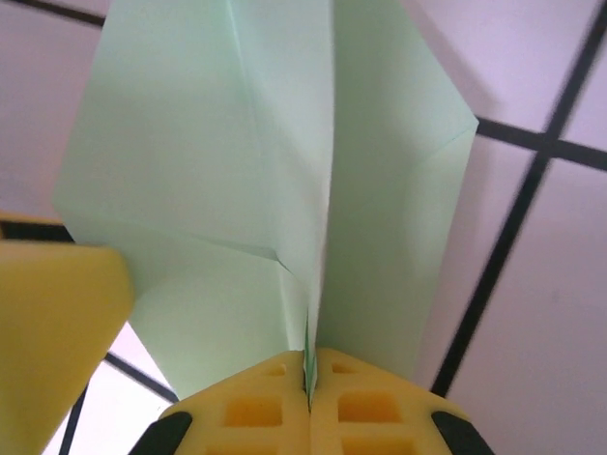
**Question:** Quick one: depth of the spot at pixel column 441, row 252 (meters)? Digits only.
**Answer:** 0.089

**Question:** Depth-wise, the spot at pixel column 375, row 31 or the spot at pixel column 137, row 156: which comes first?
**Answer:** spot at pixel column 375, row 31

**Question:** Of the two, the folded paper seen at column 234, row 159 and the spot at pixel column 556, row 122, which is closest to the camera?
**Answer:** spot at pixel column 556, row 122

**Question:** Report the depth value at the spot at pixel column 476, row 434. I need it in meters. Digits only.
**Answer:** 0.057

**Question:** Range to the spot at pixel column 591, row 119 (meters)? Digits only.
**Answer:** 0.079

